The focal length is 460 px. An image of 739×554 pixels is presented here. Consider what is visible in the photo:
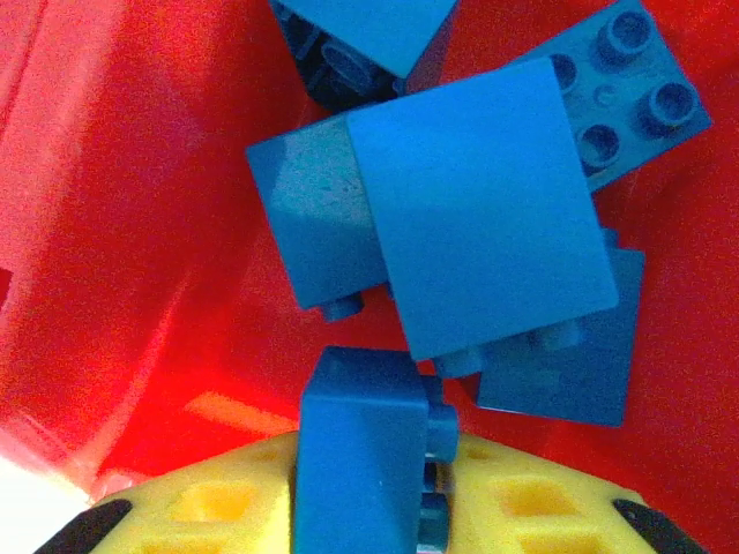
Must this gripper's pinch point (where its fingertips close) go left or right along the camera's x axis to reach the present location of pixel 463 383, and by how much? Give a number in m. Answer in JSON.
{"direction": "right", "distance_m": 0.024}

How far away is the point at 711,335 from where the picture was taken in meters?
0.080

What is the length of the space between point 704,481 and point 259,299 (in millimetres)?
107

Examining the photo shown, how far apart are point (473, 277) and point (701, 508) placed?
0.176 feet

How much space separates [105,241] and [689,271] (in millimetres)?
107

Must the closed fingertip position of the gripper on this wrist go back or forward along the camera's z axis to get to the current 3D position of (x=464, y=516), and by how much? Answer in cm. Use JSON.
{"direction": "back", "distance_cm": 2.7}

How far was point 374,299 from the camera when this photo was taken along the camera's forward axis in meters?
0.130

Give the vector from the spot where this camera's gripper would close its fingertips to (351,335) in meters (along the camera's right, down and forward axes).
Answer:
(-0.006, -0.020, 0.037)

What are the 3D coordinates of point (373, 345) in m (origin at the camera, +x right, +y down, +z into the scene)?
(0.001, 0.018, 0.130)

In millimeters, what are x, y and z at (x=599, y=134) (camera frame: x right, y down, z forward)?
(46, -29, 89)

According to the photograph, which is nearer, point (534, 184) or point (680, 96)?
point (534, 184)

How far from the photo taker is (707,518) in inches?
2.80

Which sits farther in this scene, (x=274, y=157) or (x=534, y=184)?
(x=274, y=157)

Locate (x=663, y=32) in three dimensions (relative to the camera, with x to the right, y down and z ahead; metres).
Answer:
(0.080, -0.068, 0.123)

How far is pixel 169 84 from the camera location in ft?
0.230

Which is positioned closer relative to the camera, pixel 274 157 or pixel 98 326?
pixel 98 326

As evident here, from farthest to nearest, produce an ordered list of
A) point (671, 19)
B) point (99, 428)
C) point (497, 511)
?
point (671, 19), point (99, 428), point (497, 511)

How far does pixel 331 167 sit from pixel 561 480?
0.072 metres

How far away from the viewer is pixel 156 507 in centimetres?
6.2

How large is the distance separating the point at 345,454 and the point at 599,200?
0.332 feet

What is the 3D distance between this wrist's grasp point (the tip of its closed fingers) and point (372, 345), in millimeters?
40

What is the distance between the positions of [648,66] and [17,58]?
0.346ft

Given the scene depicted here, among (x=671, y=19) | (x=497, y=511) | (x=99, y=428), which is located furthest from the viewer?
(x=671, y=19)

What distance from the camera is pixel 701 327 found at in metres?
0.083

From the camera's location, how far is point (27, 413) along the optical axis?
64mm

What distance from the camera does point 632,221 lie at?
120 mm

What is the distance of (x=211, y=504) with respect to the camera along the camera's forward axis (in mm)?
71
